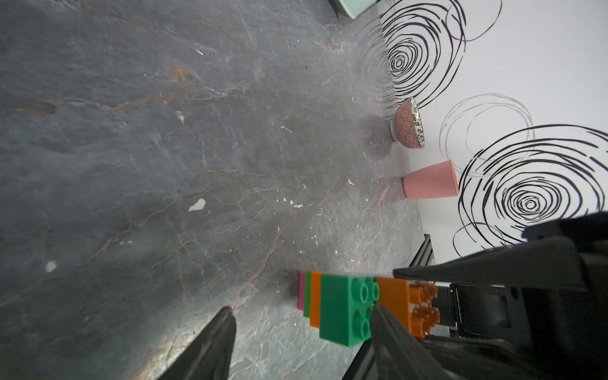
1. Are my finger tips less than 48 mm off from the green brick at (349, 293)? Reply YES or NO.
YES.
